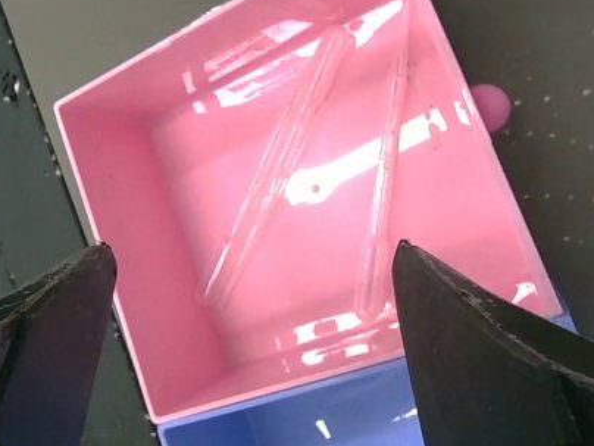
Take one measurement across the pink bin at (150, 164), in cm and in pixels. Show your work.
True span ≈ 14.9 cm
Edges: (209, 13), (358, 367)
Span in pixels = √((358 − 209)² + (367 − 13)²) = 384 px
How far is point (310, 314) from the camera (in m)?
0.287
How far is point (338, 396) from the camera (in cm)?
28.2
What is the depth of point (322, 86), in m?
0.284
